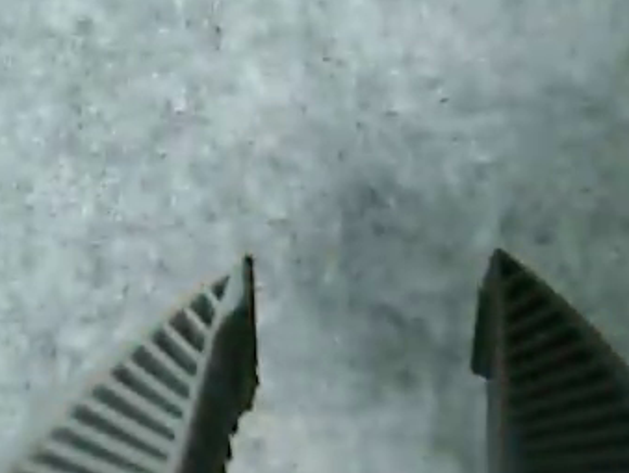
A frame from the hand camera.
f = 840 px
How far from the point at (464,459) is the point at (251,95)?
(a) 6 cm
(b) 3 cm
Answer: a
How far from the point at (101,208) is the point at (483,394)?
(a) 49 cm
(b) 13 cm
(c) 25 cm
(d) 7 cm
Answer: d
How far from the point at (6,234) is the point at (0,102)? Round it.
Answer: 2 cm
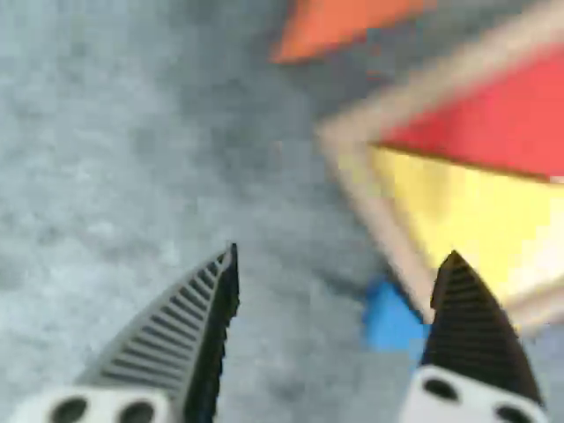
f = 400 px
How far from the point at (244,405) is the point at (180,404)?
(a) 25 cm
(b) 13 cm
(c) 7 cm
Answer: b
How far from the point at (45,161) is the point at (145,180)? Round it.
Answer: 3 cm
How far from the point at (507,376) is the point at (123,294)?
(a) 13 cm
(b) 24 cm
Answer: a
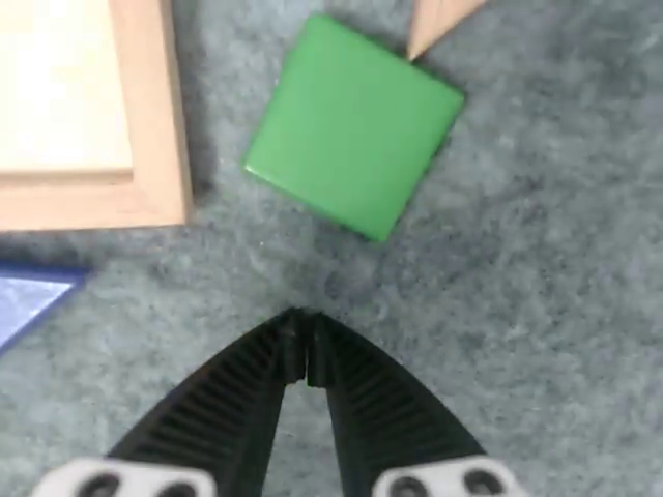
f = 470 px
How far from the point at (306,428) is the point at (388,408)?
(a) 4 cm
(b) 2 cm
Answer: a
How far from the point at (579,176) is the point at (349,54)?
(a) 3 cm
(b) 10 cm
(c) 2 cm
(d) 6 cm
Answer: d
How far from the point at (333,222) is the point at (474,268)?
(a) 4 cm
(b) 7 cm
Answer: a
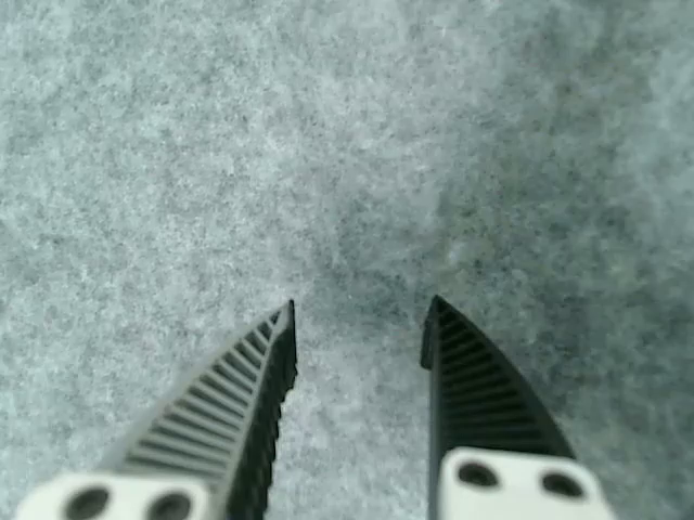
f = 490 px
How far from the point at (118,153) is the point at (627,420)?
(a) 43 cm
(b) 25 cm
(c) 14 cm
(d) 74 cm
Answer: c
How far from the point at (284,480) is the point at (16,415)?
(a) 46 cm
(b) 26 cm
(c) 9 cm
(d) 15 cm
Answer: c
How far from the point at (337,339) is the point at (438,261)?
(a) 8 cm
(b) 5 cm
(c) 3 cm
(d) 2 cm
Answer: c
